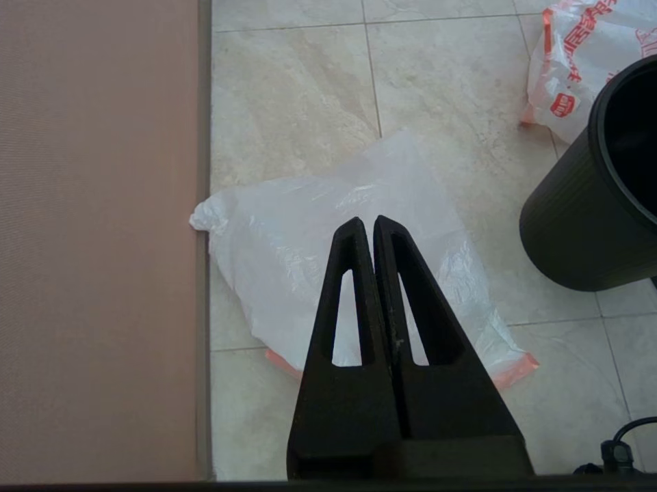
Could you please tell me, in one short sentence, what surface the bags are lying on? They are lying on a pale tiled floor.
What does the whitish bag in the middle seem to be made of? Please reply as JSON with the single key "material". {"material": "plastic"}
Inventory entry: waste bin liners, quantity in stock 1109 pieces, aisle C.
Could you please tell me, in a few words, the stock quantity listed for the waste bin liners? 1109 pieces
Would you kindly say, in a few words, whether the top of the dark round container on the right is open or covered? Open at the top
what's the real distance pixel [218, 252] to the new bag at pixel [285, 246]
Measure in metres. 0.104 m
